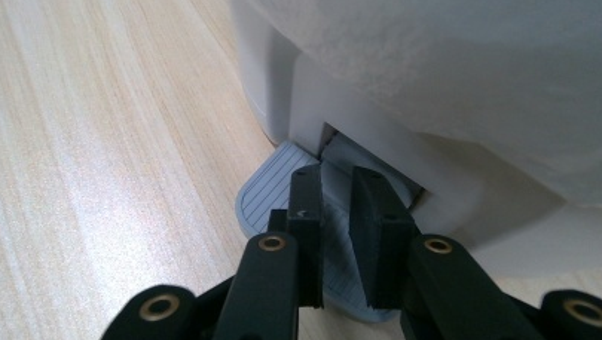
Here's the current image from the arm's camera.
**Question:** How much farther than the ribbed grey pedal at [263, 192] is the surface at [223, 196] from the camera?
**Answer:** About 2.8cm

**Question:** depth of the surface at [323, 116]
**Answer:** About 8.7cm

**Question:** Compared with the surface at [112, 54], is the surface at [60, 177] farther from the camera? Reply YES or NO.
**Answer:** NO

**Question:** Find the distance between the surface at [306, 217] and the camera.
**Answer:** About 7.2cm

